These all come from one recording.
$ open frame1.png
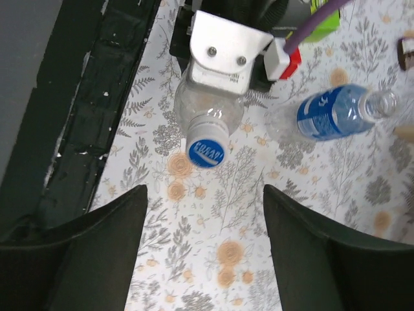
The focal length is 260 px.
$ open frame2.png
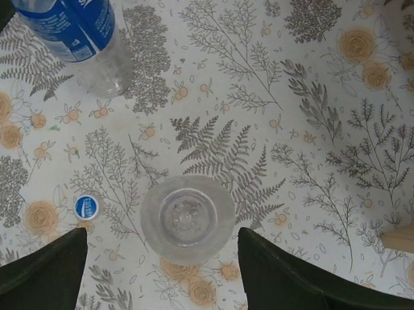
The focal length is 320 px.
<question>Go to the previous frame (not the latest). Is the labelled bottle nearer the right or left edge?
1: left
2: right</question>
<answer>2</answer>
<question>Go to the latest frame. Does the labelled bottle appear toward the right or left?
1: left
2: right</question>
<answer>1</answer>
